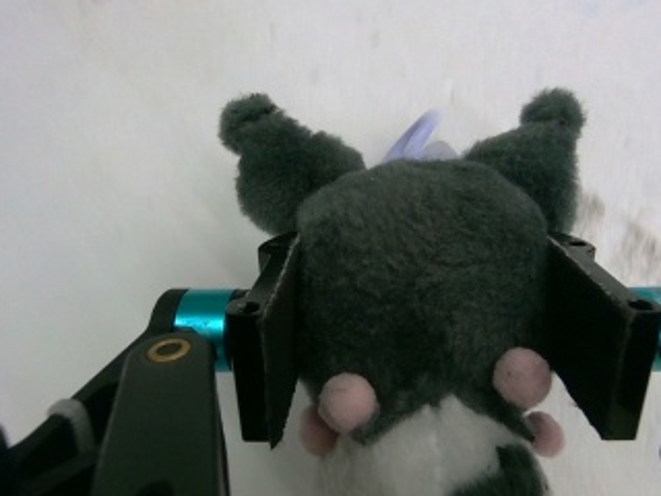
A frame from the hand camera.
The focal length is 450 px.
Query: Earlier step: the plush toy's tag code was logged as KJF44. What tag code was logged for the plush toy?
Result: KJF44
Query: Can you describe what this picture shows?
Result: A dark grey and white plush toy with pink pom-poms sits between the black jaws of a gripper, above a whitish surface.
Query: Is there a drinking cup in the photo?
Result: No, there isn't.
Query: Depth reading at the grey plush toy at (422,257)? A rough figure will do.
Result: Its depth is about 0.08m.
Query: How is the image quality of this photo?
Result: Somewhat soft and grainy.
